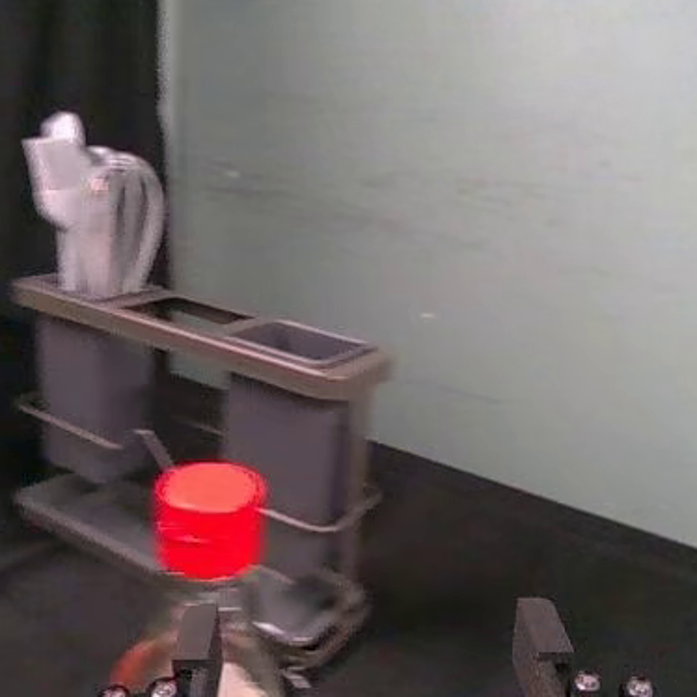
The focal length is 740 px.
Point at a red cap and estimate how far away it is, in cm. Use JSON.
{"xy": [209, 504], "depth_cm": 19.7}
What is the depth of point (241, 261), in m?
1.060
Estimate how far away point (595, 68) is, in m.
0.756
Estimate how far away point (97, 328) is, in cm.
42.3
